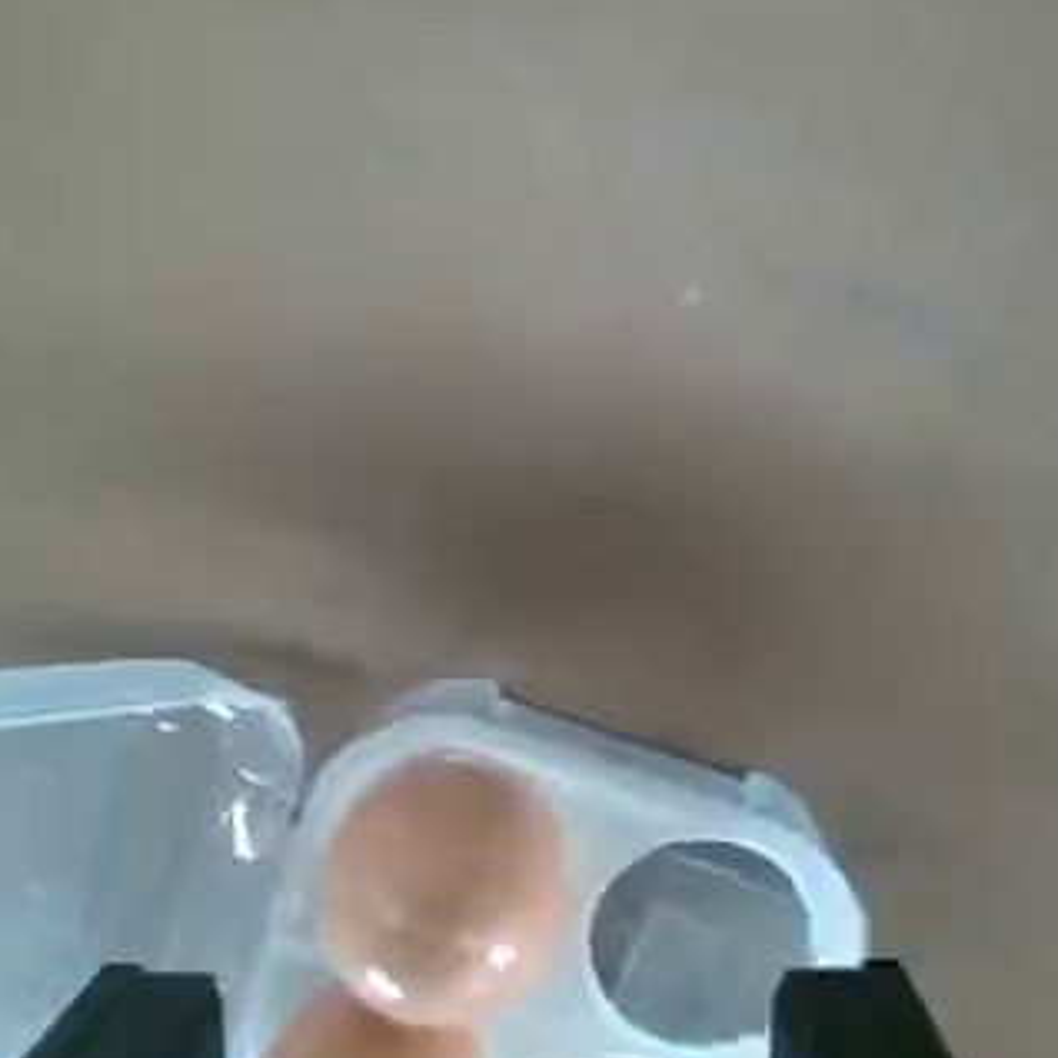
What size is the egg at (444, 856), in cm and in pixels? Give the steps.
True span ≈ 4.3 cm
Edges: (444, 756), (444, 1023)
Apparent span = 1023 - 756 = 267 px
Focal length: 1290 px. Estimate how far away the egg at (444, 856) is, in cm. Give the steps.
Depth = focal length * true span / apparent span = 1290 * 4.3 / 267 = 20.8 cm
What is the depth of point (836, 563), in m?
0.247
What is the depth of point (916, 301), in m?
0.237
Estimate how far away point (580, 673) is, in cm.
25.3
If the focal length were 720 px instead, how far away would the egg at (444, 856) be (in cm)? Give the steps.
Depth = focal length * true span / apparent span = 720 * 4.3 / 267 = 11.6 cm
